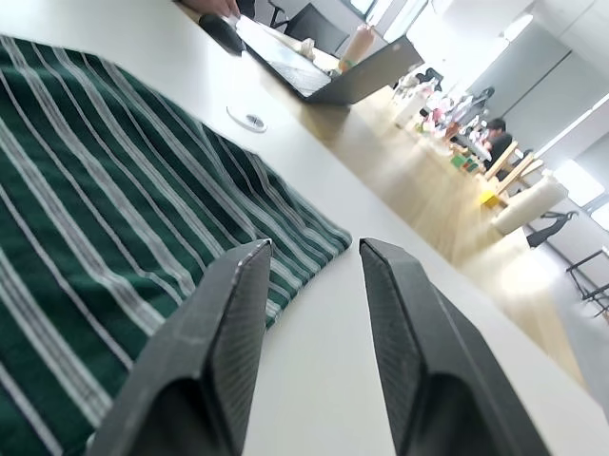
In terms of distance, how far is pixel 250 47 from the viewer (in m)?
0.591

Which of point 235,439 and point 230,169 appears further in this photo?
point 230,169

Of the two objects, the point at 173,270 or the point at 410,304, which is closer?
the point at 410,304

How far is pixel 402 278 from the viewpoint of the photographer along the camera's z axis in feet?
0.223

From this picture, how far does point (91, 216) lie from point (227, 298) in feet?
0.539

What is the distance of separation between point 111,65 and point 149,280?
0.783ft

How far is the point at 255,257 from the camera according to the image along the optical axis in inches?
3.14

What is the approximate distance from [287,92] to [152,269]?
497 mm

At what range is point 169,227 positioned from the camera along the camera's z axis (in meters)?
0.203

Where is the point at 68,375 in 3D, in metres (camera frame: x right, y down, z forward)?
(-0.105, 0.060, 0.126)

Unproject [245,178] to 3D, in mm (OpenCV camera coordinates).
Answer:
(-61, -59, 279)

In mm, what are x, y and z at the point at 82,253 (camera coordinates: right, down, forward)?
(-125, 8, 159)

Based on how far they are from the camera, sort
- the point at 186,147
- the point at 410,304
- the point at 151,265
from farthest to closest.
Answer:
the point at 186,147 > the point at 151,265 > the point at 410,304

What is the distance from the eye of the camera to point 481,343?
5.9 cm

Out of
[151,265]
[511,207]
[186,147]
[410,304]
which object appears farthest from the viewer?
[511,207]

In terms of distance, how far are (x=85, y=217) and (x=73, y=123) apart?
9.0 cm

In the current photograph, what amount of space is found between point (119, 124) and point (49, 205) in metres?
0.103

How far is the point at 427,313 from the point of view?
61mm

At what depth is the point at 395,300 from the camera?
0.064 metres

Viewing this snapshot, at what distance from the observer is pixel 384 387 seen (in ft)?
0.228

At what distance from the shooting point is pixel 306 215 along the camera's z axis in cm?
30.8

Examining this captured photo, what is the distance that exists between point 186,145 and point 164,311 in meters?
0.161

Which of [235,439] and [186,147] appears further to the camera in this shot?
[186,147]
